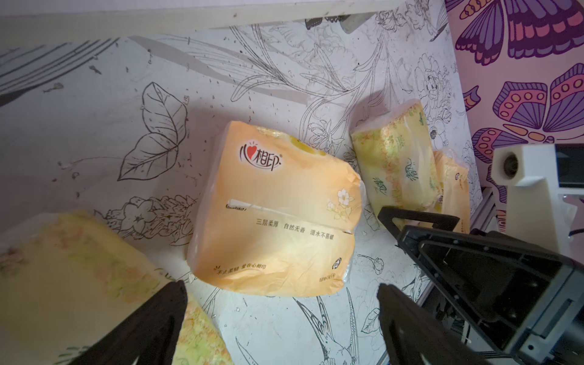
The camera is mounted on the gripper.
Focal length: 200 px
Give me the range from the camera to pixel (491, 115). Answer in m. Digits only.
0.44
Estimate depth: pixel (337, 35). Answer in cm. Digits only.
24
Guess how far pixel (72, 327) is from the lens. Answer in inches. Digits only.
4
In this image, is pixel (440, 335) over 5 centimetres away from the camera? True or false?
True.
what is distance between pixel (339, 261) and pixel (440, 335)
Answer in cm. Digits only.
10
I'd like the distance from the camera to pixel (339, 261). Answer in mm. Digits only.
164
